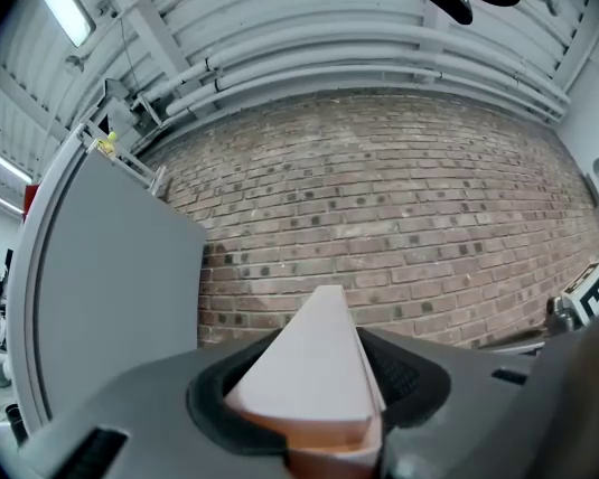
What's the range from the camera to the point at (417, 129)? Tell me briefly.
Depth: 68.4 cm.
What depth would a depth sensor at the camera report for the point at (209, 148)? Tell me briefly.
The point at (209, 148) sits about 97.8 cm away.
Work out whether the point at (338, 171) or the point at (232, 179) is the more distant one. Tell me briefly.
My answer is the point at (232, 179).
nearer the camera? the point at (290, 92) or the point at (374, 148)
Tell me briefly.
The point at (374, 148), I think.
Tell me the distance from the viewpoint to the point at (357, 279). Tell me briefly.
52.1 cm from the camera.
